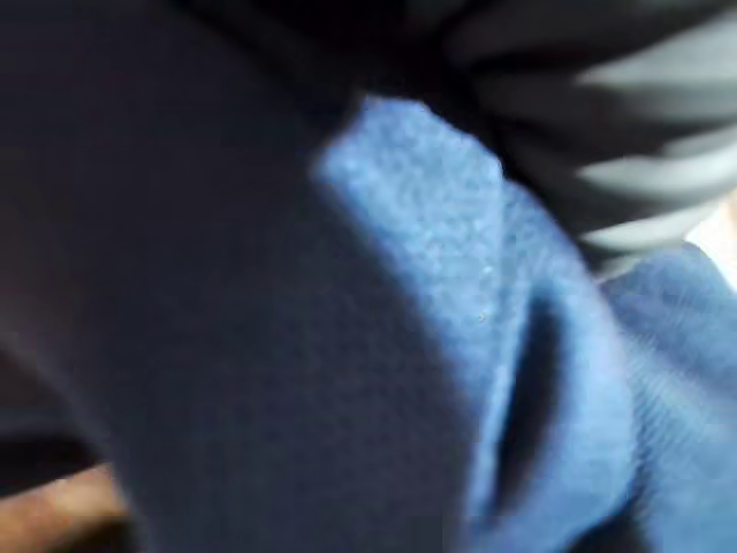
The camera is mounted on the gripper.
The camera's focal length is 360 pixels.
- In the actual world, pixel (299,67) is how far from pixel (142,263)? Measure in mm. No need to be exact.
- approx. 42 mm
- what depth is pixel (299,67) at
Measure in mm. No need to be exact.
- approx. 62 mm
- Where along the depth axis is pixel (228,391), counting from the camera? Measure in mm. No need to be exact.
- approx. 53 mm
- camera to pixel (12,184) distance pls
Measure in mm. No need to be exact.
- approx. 58 mm
